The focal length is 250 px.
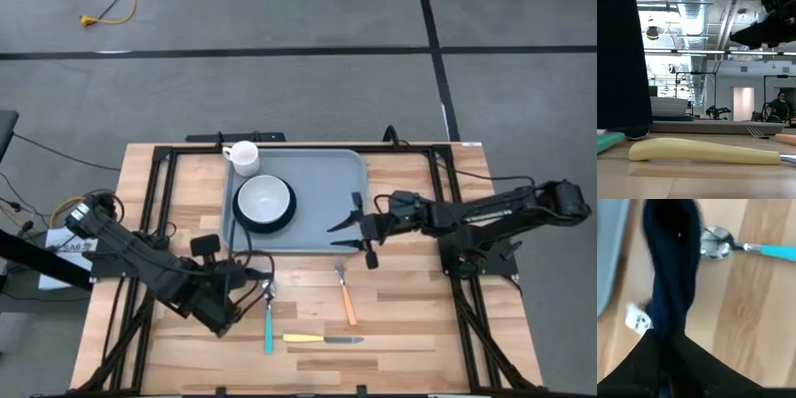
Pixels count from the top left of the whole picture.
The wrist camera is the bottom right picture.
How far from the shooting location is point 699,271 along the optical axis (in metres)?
0.318

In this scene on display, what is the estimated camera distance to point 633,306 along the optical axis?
32.8cm

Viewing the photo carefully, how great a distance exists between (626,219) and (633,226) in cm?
2.0

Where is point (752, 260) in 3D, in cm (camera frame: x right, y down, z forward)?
(6.3, -4.5, 31.1)

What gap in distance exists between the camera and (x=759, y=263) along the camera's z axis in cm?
31.1

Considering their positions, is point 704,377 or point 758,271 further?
point 758,271

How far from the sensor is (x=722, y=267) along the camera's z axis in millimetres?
315

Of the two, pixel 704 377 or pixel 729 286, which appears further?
pixel 729 286

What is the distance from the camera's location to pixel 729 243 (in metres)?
0.307

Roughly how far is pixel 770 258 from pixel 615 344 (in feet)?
0.744

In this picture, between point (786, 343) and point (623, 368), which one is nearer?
point (623, 368)

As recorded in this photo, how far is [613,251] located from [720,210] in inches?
5.56

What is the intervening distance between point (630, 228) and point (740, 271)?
0.504ft

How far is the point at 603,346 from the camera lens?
0.337m

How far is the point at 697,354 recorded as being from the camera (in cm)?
8.1

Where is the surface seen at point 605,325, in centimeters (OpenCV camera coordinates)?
(-12.8, 3.8, 33.4)

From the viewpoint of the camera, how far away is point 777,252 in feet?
0.973
